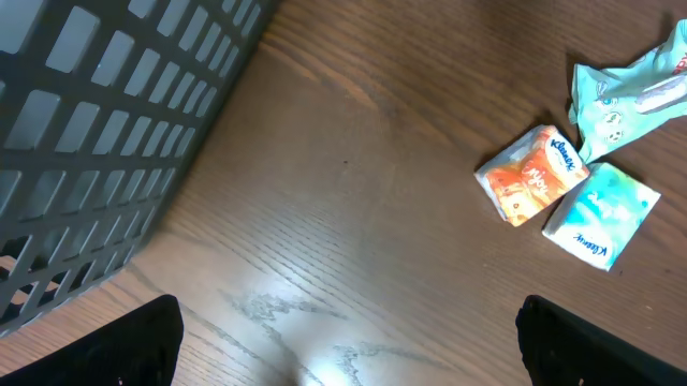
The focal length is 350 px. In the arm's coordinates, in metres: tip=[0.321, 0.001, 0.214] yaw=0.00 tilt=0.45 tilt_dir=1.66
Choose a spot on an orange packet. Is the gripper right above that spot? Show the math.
Orange packet: at (538, 169)
Spot straight below the gripper: (355, 230)
Error right in the image ~ 0.144 m
Error up in the image ~ 0.053 m
Image right, in the arm's axes = (cos(yaw), sin(yaw)) = (cos(0.00), sin(0.00)) = (1.000, 0.000)
Image up, in the arm's axes = (-sin(yaw), cos(yaw)) = (0.000, 1.000)
Move = error right * image right + error up * image up = 0.144 * (1.000, 0.000) + 0.053 * (0.000, 1.000) = (0.144, 0.053) m
New position = tip + move = (0.321, 0.001) + (0.144, 0.053) = (0.465, 0.054) m
Length of the move = sqrt(0.144**2 + 0.053**2) = 0.153 m
Lined up (within 0.02 m)? 0.153 >= 0.02, so no
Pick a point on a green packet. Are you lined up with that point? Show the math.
Green packet: at (628, 98)
Spot straight below the gripper: (355, 230)
Error right in the image ~ 0.207 m
Error up in the image ~ 0.107 m
Image right, in the arm's axes = (cos(yaw), sin(yaw)) = (cos(0.00), sin(0.00)) = (1.000, 0.000)
Image up, in the arm's axes = (-sin(yaw), cos(yaw)) = (0.000, 1.000)
Move = error right * image right + error up * image up = 0.207 * (1.000, 0.000) + 0.107 * (0.000, 1.000) = (0.207, 0.107) m
New position = tip + move = (0.321, 0.001) + (0.207, 0.107) = (0.528, 0.108) m
Length of the move = sqrt(0.207**2 + 0.107**2) = 0.233 m
Lined up (within 0.02 m)? 0.233 >= 0.02, so no
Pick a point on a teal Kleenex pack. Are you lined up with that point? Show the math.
Teal Kleenex pack: at (602, 210)
Spot straight below the gripper: (355, 230)
Error right in the image ~ 0.195 m
Error up in the image ~ 0.021 m
Image right, in the arm's axes = (cos(yaw), sin(yaw)) = (cos(0.00), sin(0.00)) = (1.000, 0.000)
Image up, in the arm's axes = (-sin(yaw), cos(yaw)) = (0.000, 1.000)
Move = error right * image right + error up * image up = 0.195 * (1.000, 0.000) + 0.021 * (0.000, 1.000) = (0.195, 0.021) m
New position = tip + move = (0.321, 0.001) + (0.195, 0.021) = (0.516, 0.022) m
Length of the move = sqrt(0.195**2 + 0.021**2) = 0.196 m
Lined up (within 0.02 m)? 0.196 >= 0.02, so no
